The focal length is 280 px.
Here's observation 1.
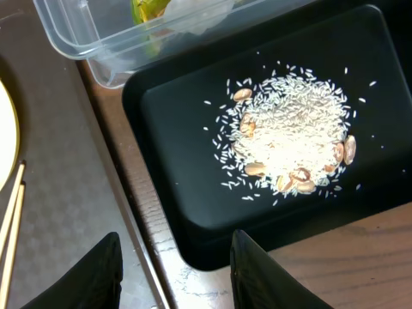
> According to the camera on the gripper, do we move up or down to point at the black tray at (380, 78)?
Up
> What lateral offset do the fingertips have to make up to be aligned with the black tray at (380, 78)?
Right 201mm
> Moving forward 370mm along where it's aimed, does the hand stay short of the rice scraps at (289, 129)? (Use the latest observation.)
No
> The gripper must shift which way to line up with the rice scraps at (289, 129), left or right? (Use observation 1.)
Right
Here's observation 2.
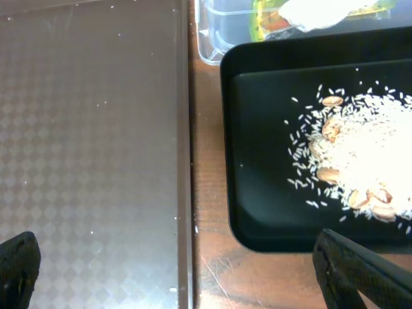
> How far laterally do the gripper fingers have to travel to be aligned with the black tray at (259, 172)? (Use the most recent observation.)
Right 85mm
